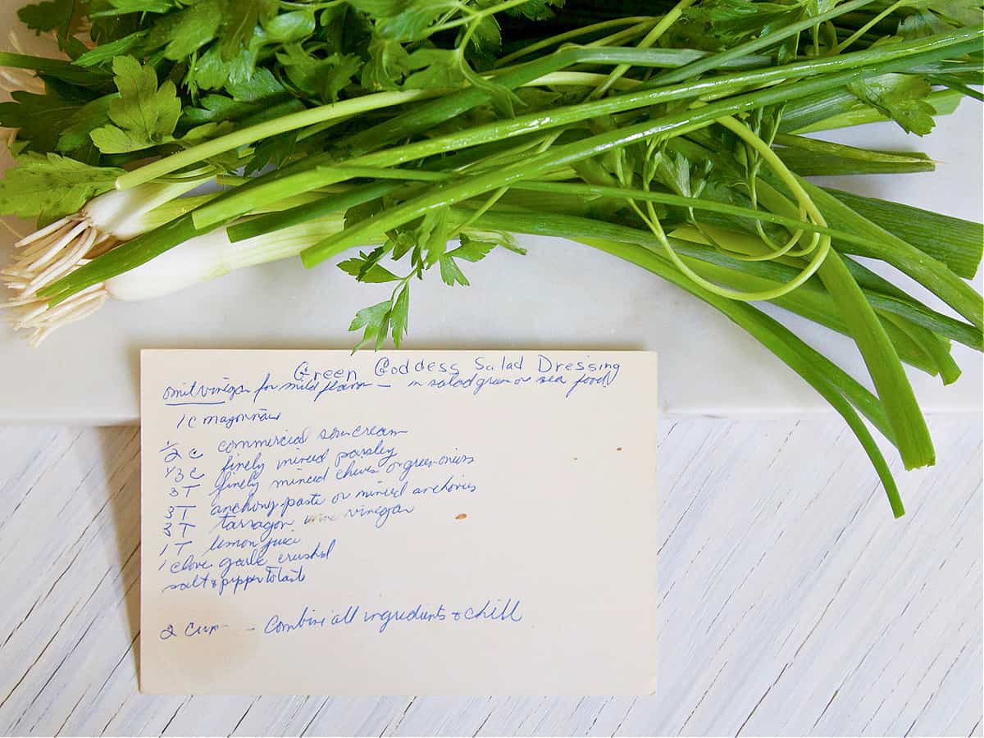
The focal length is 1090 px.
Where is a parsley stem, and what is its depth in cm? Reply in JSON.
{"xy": [272, 131], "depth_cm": 23.4}
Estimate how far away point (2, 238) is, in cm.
28.4
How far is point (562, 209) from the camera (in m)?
0.271
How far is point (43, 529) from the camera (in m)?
0.296
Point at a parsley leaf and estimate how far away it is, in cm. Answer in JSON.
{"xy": [138, 109], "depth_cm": 23.7}
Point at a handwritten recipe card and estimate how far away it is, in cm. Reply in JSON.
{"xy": [397, 523], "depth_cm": 29.3}
